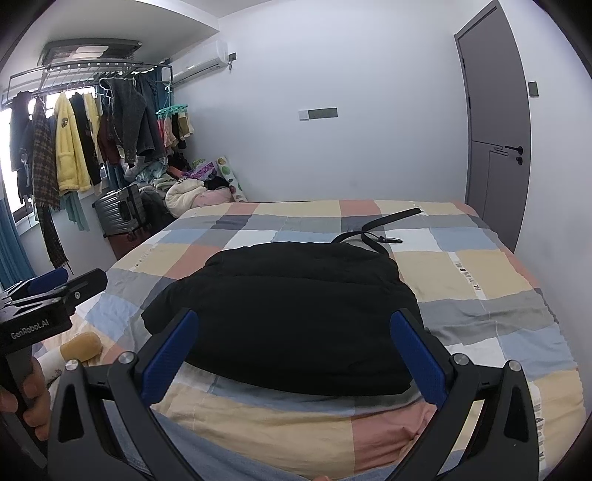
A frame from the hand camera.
Give me the direct distance from the surface at <284, 109> to the surface at <296, 338>.
[A] 121.1 cm
[B] 206.4 cm
B
depth from camera for the surface at <301, 251>
[A] 24.8 cm
[B] 105.9 cm
[C] 51.2 cm
C
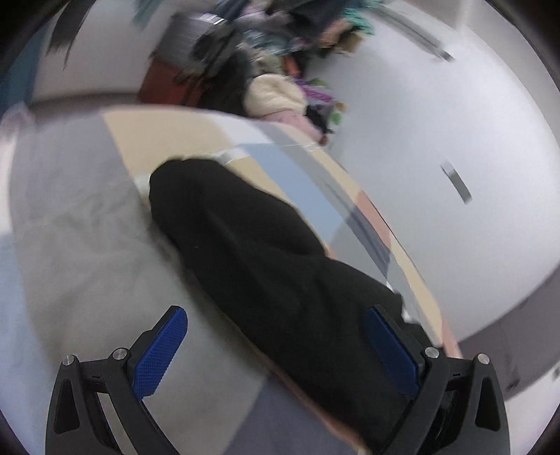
Give me the direct distance from the surface at <154, 343> to the surface at <316, 254>.
[A] 17.1 cm
[B] 10.6 cm
[C] 27.5 cm
A
depth from camera for the surface at <459, 236>
[A] 22.3 cm
[B] 40.0 cm
[C] 128.2 cm
[D] 71.6 cm
C
